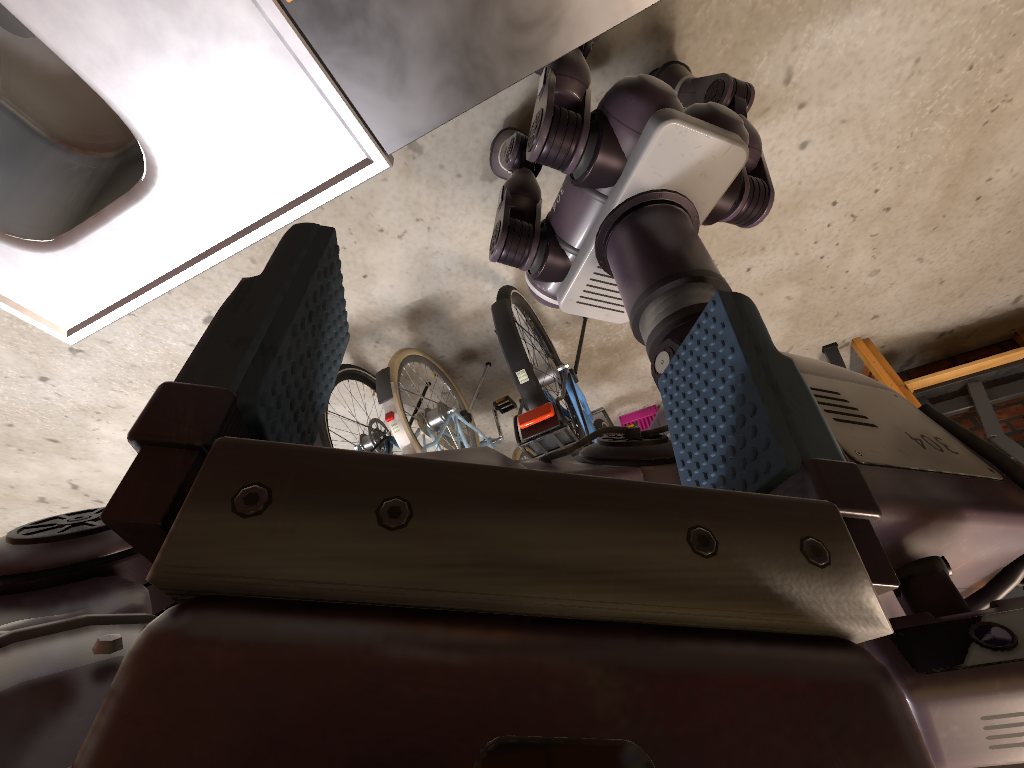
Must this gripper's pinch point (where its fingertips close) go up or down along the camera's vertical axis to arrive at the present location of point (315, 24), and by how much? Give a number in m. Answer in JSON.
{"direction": "up", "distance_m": 0.253}

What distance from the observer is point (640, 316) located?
75.7cm

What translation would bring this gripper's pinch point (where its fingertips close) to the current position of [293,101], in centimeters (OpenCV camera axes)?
(-18.7, -22.0, 26.8)

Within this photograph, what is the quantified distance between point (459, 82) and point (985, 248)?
7.716 feet

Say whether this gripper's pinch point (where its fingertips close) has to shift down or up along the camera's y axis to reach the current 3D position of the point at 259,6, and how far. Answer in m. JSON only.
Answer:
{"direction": "up", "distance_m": 0.257}

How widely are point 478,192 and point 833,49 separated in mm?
998

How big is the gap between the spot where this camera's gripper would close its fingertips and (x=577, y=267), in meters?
0.857

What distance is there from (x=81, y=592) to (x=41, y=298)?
0.493m

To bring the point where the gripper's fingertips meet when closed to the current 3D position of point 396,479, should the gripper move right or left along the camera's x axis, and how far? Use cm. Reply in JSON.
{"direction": "left", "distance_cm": 1.9}

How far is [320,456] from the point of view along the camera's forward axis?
65 mm

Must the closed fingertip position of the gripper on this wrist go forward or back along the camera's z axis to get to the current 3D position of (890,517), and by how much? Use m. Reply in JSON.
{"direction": "forward", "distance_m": 0.218}

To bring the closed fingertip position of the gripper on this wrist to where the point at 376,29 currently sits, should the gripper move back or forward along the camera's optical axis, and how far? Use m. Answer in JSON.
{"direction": "forward", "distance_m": 0.232}

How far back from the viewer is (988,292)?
6.580 ft

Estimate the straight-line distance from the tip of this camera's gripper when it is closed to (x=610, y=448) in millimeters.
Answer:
275

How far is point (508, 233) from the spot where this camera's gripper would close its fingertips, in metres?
0.862

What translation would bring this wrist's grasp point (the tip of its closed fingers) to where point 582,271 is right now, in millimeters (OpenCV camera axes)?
(139, -208, 819)

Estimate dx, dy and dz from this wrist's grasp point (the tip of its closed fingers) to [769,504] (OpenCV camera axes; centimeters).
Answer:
(3.7, 3.8, -5.7)

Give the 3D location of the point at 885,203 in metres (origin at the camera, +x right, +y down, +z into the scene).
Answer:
(1.272, -0.615, 1.603)

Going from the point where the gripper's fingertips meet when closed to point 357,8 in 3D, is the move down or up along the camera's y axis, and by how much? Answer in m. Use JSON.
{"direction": "up", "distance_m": 0.261}

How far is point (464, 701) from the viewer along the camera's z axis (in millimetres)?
50
